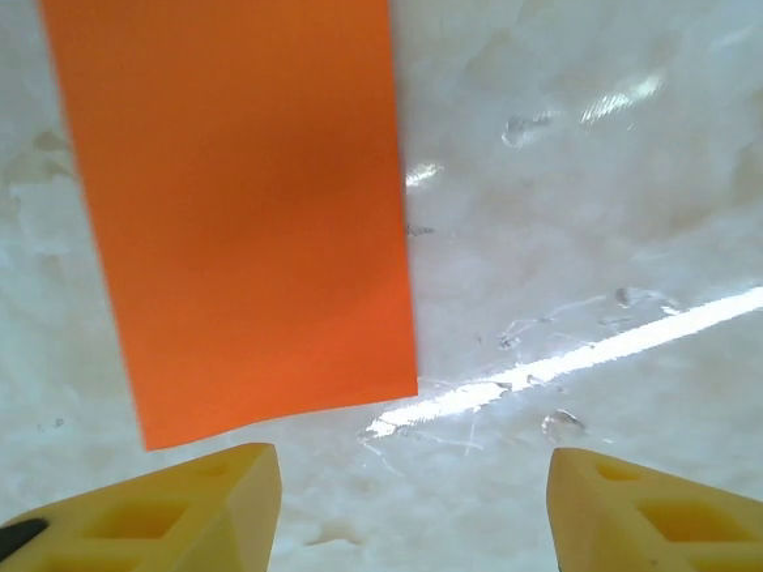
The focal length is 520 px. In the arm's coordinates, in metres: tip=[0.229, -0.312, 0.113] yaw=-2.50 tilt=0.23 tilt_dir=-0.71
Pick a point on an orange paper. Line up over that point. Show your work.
Orange paper: at (227, 89)
Going straight down, the gripper lands at: (428, 312)
Gap right in the picture ≈ -0.072 m
Gap up in the picture ≈ 0.081 m
Picture right, in the arm's axes = (cos(yaw), sin(yaw)) = (cos(-2.50), sin(-2.50)) = (-0.801, -0.598)
Picture up, in the arm's axes = (-sin(yaw), cos(yaw)) = (0.598, -0.801)
Move = gap right × picture right + gap up × picture up = -0.072 × (-0.801, -0.598) + 0.081 × (0.598, -0.801) = (0.106, -0.022) m
Target = tip + move = (0.229, -0.312) + (0.106, -0.022) = (0.335, -0.334) m
Length of the move = √(0.106² + (-0.022)²) = 0.108 m
Lined up to begin with (within 0.02 m)? 0.108 ≥ 0.02, so no
